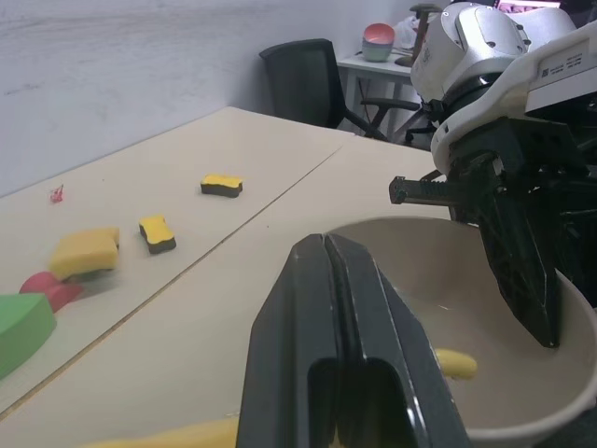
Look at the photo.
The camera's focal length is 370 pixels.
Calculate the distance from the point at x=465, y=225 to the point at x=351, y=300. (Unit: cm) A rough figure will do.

Around 14 cm

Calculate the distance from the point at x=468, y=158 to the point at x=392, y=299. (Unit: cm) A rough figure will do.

Around 15 cm

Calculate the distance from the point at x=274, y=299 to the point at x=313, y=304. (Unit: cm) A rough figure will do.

Around 1 cm

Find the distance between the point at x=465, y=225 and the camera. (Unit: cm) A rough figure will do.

Around 18 cm

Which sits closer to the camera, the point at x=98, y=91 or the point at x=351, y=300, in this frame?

The point at x=351, y=300

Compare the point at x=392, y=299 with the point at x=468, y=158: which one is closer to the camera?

The point at x=392, y=299

